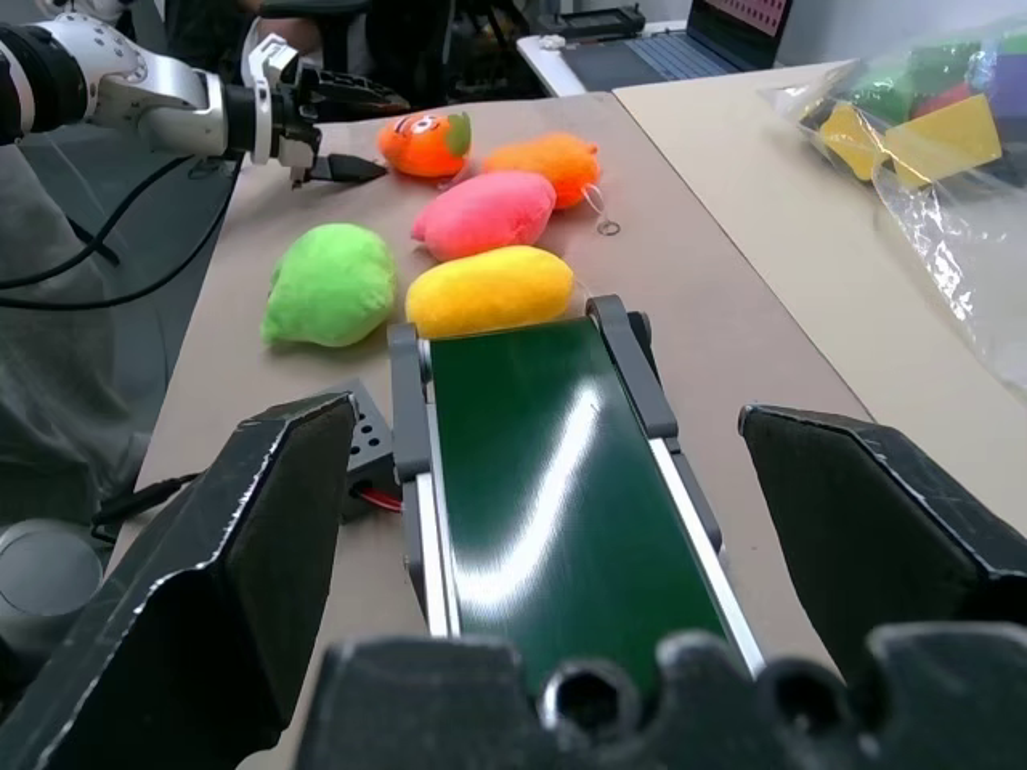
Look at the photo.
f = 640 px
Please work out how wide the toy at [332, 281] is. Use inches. 3.1 in
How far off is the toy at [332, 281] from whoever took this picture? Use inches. 14.7 in
